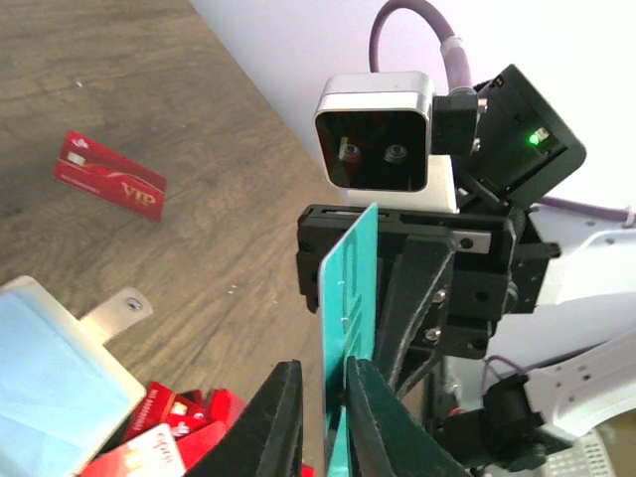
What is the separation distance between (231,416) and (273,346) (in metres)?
0.087

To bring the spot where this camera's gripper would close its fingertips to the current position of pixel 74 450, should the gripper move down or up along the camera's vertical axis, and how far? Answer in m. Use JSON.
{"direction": "down", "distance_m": 0.076}

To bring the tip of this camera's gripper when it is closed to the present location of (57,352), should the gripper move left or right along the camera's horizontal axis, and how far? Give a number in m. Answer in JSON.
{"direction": "left", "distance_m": 0.152}

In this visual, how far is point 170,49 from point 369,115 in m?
0.441

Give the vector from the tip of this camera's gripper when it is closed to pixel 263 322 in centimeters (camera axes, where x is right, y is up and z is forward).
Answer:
(-5.7, -4.3, 28.0)

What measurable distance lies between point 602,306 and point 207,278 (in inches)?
27.19

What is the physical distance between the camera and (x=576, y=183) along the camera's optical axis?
0.596 m

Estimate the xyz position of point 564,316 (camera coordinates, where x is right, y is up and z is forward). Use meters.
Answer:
(0.448, -0.138, 0.711)

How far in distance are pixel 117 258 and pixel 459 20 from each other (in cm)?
54.9

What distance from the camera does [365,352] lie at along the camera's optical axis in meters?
0.122

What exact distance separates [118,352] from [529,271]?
0.279 metres

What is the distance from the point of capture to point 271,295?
1.320ft

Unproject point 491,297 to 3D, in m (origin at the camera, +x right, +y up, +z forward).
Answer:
(0.081, -0.027, 0.186)

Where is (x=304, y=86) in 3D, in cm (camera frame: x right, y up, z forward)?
(-2.9, 25.9, 65.0)

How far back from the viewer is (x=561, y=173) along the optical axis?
22.6 centimetres

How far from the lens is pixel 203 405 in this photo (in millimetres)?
283

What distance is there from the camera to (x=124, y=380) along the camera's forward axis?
9.62 inches

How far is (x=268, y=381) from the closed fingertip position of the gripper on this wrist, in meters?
0.022

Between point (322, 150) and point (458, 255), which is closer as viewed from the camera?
point (322, 150)

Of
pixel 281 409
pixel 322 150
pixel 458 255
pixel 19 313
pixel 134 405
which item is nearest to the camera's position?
pixel 281 409

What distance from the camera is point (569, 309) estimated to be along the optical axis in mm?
702

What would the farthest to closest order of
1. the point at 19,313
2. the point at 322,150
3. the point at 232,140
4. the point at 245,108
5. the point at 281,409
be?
the point at 245,108 > the point at 232,140 > the point at 19,313 > the point at 322,150 > the point at 281,409

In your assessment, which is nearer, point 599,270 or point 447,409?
point 599,270

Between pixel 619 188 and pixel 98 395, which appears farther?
pixel 619 188

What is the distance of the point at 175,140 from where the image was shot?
403 mm

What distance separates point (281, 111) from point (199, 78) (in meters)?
0.202

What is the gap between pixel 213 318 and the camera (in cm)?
33.2
